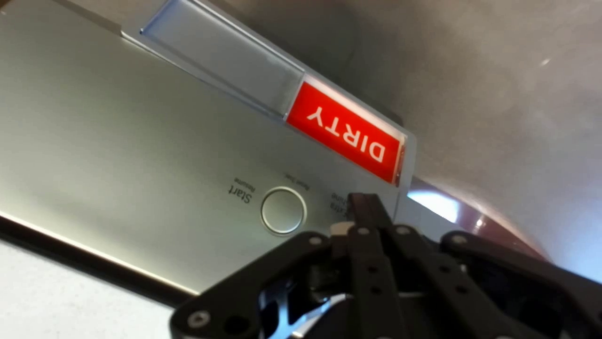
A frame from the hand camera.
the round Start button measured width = 2.3 cm
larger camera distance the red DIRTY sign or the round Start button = The red DIRTY sign
